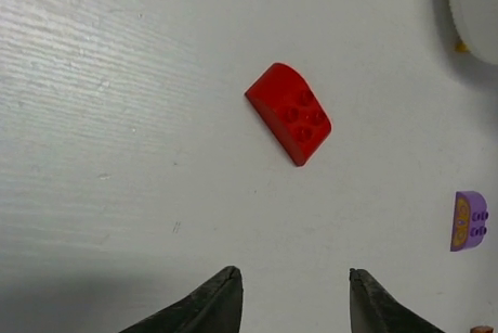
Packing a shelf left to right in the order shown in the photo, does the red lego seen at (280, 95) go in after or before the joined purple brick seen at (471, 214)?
before
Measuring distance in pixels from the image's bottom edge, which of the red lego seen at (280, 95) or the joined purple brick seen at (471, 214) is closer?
the joined purple brick
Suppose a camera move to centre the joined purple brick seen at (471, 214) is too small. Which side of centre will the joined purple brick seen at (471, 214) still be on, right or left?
right
